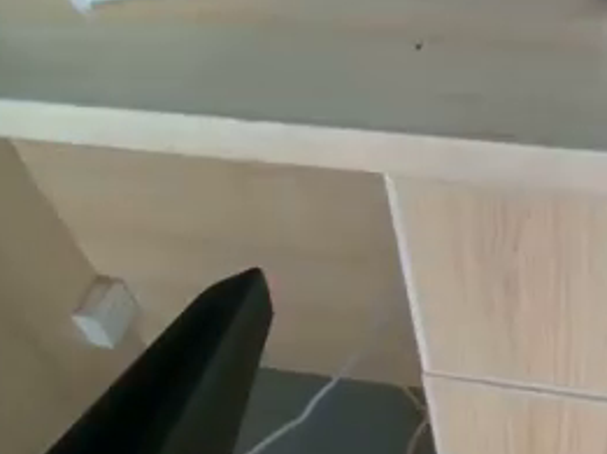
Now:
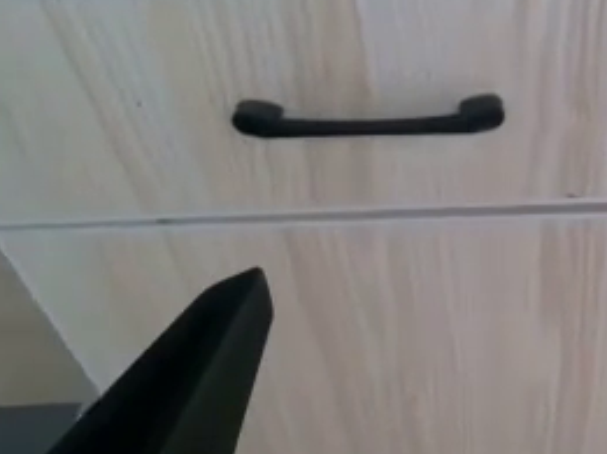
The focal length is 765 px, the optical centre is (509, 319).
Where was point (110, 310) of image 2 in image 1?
[499, 448]
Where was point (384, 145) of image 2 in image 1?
out of view
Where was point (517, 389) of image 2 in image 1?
out of view
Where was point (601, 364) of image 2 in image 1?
out of view
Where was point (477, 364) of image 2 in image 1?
out of view
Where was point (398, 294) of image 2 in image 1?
out of view
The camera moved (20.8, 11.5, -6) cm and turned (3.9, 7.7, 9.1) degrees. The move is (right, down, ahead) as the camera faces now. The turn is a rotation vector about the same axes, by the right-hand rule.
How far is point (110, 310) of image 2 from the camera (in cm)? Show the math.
Same point in image 1: (499, 448)
Lens distortion: small
Corrected for the turn = (499, 448) rotated by (-3.9, -7.7, -9.1) degrees = (420, 512)
Parallax in x = 420 - 110 = 310 px
Pixels from centre = 420 - 509 = -89 px
Depth = (focal length × move right - pixels from centre × move ahead) / parallax = (765 × 20.8 - (-89) × (-6)) / 310 = (15912 - 534) / 310 = 15378 / 310 = 49.6 cm
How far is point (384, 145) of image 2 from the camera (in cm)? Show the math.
Same point in image 1: out of view, so can't triangulate
Depth by eye ≈ 39.9 cm
